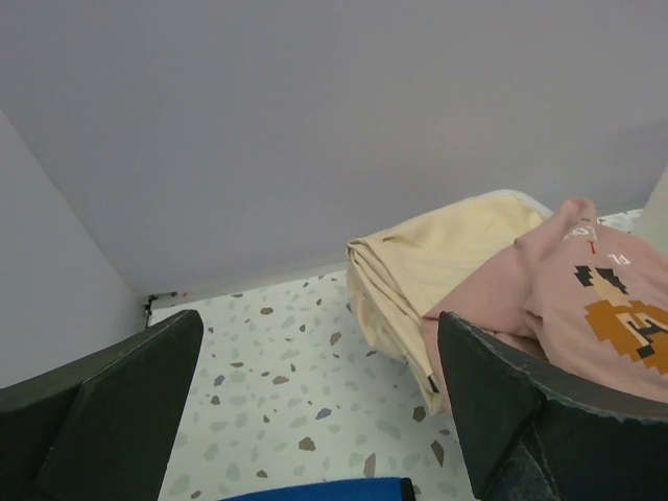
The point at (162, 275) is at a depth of 24 in.
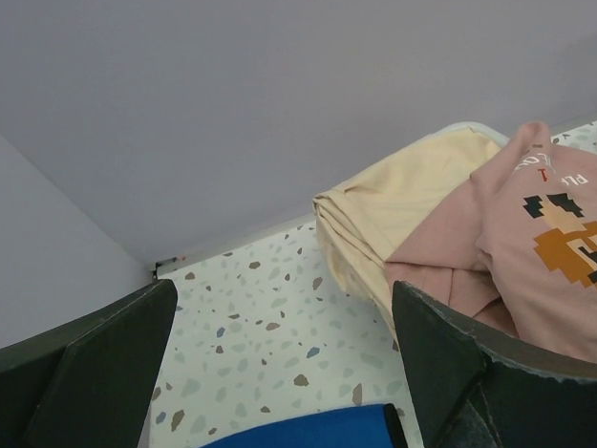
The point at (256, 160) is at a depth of 22 in.
